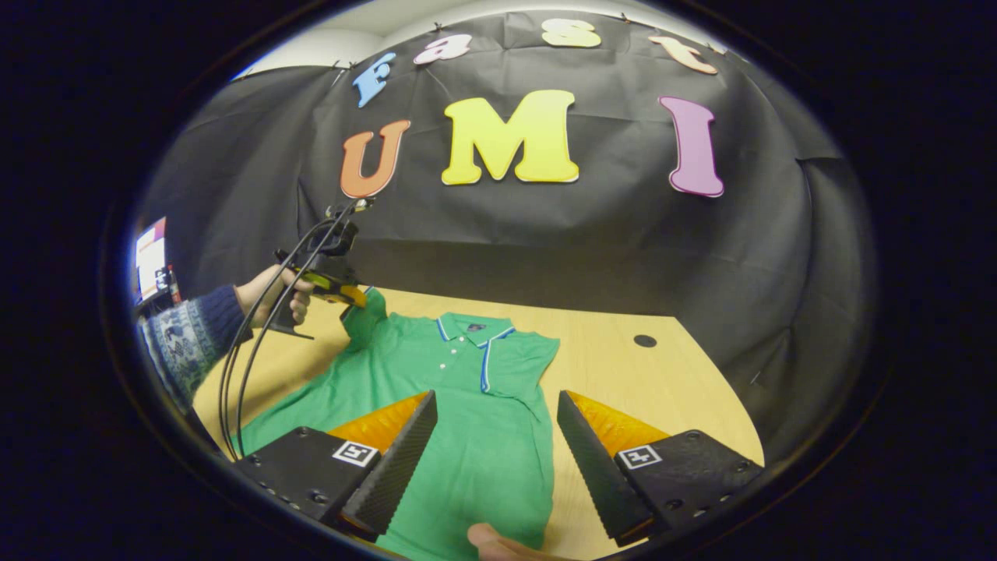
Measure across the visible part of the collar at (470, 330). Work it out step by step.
Actual span: about 14.7 cm
Edges: (438, 327), (507, 334)
Apparent span = sqrt((507 - 438)^2 + (334 - 327)^2) = 69 px
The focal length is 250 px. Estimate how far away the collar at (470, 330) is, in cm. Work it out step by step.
Distance from the camera = focal length * actual span / apparent span = 250 * 14.7 / 69 = 53.3 cm
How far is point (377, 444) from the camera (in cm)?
7.7
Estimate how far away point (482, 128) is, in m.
0.517
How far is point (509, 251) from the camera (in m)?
0.596
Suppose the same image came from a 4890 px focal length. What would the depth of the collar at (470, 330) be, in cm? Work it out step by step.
Distance from the camera = focal length * actual span / apparent span = 4890 * 14.7 / 69 = 1041.8 cm
